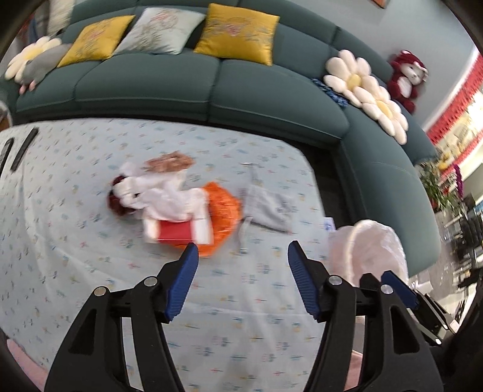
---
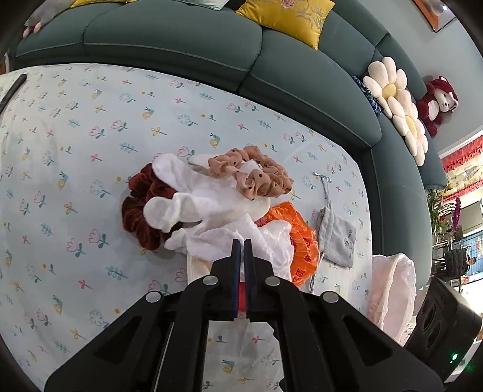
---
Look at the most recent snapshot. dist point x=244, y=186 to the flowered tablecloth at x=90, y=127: 208 mm
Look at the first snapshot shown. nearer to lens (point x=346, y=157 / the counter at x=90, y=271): The counter at x=90, y=271
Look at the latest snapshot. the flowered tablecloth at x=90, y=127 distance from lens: 162 mm
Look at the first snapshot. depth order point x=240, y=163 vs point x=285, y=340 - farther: Point x=240, y=163
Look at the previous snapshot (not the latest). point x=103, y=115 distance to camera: 655 mm
